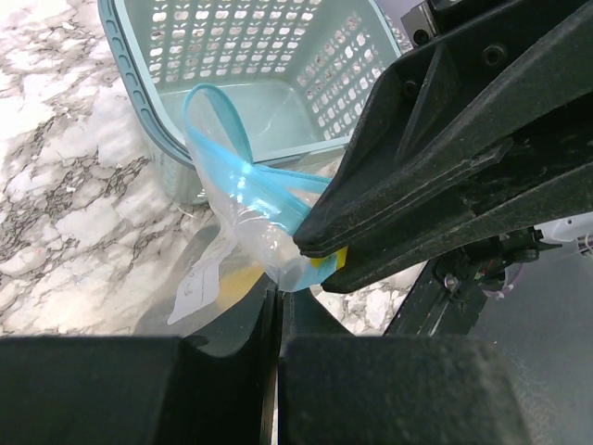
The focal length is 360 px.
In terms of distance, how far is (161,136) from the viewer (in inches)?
10.41

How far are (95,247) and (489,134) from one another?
1.287ft

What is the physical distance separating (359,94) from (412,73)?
0.348 m

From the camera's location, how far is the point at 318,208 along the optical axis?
0.110 m

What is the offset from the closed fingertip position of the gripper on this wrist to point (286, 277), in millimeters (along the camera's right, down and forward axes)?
(3, -2, -29)

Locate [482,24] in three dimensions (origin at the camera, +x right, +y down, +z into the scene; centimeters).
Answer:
(5.5, -6.1, 10.7)

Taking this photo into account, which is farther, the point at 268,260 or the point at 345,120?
the point at 345,120

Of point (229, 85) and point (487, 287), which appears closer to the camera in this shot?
point (229, 85)

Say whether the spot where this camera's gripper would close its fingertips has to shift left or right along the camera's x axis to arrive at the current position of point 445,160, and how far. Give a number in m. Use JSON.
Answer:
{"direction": "right", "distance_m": 0.045}

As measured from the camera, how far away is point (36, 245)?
1.167 feet

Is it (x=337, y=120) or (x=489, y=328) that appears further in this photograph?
(x=489, y=328)

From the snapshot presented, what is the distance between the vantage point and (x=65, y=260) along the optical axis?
0.363 meters

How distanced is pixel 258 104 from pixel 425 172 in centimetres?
45.4

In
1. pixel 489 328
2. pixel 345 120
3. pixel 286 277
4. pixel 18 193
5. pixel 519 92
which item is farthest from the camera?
pixel 489 328

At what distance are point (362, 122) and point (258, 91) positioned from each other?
0.428 meters

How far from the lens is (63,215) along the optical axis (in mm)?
373

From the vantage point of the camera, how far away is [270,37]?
0.444 m

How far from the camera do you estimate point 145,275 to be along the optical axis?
15.46 inches

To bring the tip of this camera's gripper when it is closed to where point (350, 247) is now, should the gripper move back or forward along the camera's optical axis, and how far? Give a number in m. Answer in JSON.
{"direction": "back", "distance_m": 0.026}

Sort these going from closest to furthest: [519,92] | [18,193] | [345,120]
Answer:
[519,92]
[18,193]
[345,120]

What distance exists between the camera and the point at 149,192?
1.369 feet

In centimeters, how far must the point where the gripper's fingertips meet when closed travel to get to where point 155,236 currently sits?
30.1

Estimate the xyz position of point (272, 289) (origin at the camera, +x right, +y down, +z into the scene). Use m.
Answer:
(-0.008, 0.019, 0.113)

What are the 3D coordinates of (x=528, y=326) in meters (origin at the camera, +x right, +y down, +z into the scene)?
(0.402, 0.175, 0.632)

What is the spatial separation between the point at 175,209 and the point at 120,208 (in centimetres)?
5.8

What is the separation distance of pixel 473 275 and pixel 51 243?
1.938ft

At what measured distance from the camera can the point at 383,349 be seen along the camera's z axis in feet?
0.107
